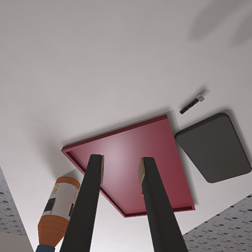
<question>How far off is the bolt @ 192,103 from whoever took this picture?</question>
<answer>201 millimeters</answer>
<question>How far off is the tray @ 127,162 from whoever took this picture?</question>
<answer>281 millimeters</answer>
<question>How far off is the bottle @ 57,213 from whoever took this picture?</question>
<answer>260 millimeters</answer>
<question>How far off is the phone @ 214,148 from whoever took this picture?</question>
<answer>248 millimeters</answer>
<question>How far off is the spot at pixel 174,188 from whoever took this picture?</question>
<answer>332 millimeters</answer>
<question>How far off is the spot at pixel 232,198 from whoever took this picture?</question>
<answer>357 millimeters</answer>
